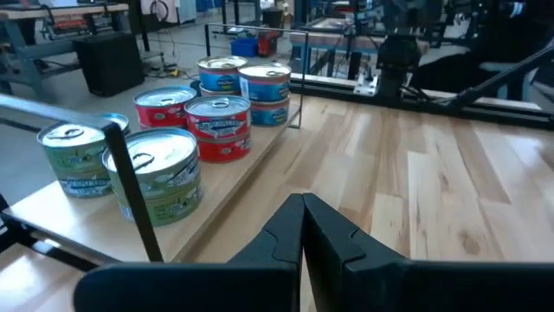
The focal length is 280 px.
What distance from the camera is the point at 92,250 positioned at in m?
0.244

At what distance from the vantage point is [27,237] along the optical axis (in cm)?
30.5

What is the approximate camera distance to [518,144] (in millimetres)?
527

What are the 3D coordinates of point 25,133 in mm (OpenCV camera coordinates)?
(-2031, -206, 2224)

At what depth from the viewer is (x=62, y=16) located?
279.5 cm

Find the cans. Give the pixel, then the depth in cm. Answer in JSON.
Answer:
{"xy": [216, 122], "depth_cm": 33.6}

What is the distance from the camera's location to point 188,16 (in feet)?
17.401

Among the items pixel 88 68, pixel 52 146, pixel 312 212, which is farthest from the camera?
pixel 88 68

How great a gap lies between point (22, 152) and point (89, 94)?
1231 mm

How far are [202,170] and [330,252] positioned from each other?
0.305m

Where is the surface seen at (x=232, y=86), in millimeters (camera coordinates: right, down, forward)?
(-78, -122, 472)

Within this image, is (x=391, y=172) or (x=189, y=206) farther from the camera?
(x=391, y=172)

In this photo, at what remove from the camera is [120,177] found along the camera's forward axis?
166 mm

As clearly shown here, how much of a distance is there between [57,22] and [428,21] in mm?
3918

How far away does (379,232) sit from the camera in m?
0.331

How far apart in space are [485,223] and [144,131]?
16.49 inches

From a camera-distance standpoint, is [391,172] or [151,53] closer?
[391,172]

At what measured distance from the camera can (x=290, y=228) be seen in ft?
0.243
